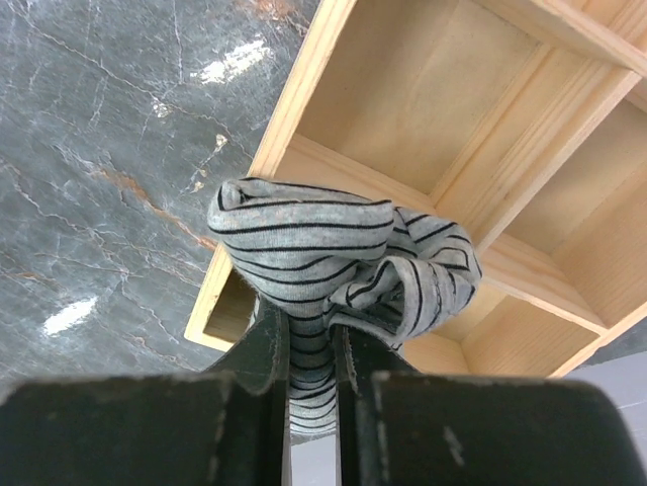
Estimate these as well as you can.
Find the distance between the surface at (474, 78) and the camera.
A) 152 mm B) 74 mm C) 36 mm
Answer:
A)
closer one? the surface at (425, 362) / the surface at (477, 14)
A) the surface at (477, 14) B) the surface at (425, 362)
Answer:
A)
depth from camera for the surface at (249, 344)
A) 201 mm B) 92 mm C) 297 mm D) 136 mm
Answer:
B)
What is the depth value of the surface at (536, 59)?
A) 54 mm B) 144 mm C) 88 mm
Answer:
B)
